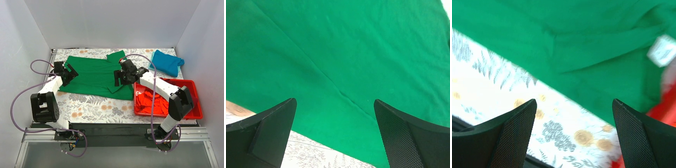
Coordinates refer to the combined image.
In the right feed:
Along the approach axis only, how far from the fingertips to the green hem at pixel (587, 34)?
13.3 centimeters
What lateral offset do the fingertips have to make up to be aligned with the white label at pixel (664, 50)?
Right by 11.3 centimeters
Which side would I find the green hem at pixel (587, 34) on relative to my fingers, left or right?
Right
